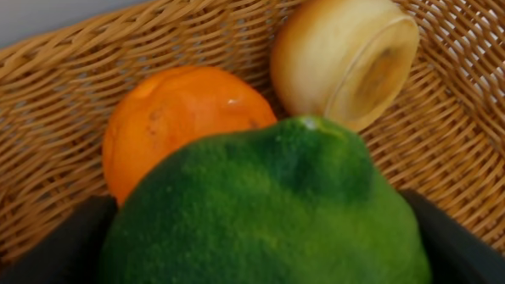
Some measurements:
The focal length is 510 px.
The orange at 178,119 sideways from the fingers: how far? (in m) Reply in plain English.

About 0.025 metres left, I think.

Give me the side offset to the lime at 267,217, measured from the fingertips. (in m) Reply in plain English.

Maybe 0.001 metres right.

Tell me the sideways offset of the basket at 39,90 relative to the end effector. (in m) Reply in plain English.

About 0.080 metres left, I think.

